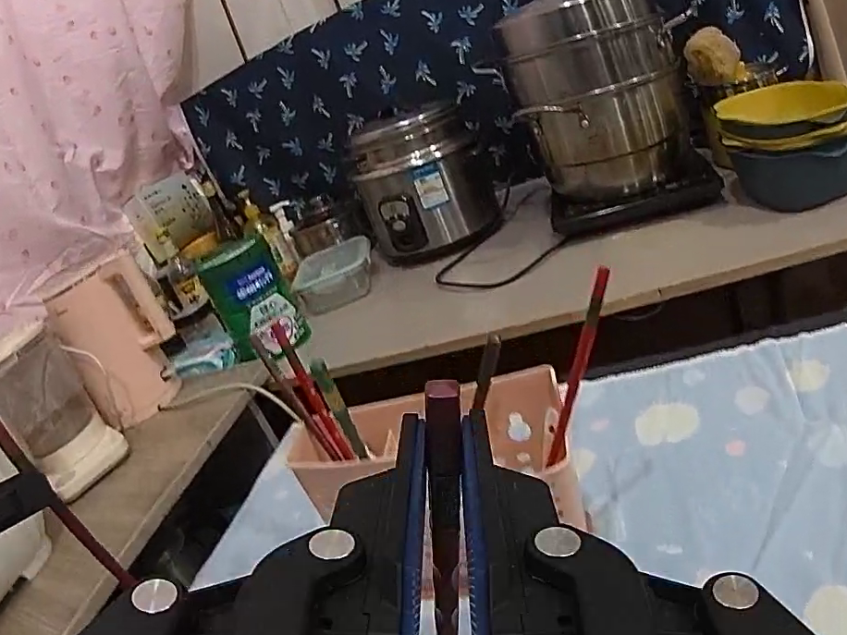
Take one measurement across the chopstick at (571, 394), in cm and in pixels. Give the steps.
Real size ≈ 13.5 cm
Edges: (552, 465), (606, 266)
Size in pixels = √((606 - 552)² + (465 - 266)²) = 206 px
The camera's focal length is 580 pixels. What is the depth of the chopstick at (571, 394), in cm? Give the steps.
Depth = focal length · real size / size in pixels = 580 · 13.5 / 206 = 38.0 cm
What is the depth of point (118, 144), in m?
1.107
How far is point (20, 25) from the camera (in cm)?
84.9
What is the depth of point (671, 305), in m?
0.780
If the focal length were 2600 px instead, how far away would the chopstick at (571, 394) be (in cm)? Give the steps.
Depth = focal length · real size / size in pixels = 2600 · 13.5 / 206 = 170.4 cm
